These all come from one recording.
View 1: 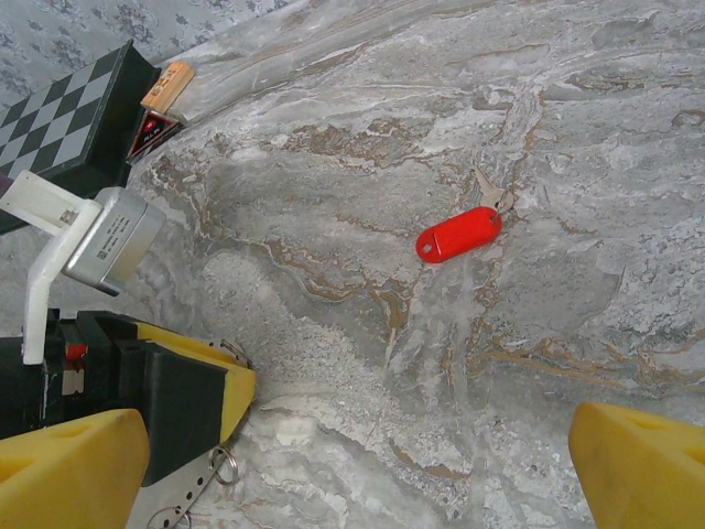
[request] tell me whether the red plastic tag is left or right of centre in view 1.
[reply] Right.
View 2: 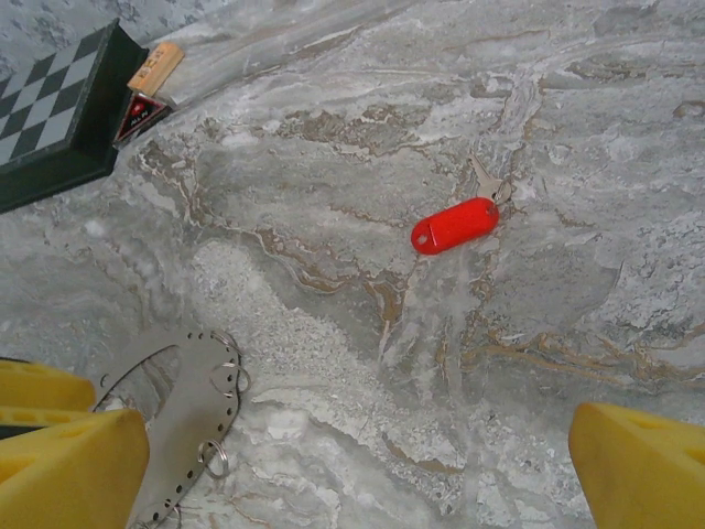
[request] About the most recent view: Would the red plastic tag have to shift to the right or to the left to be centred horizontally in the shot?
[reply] Left.
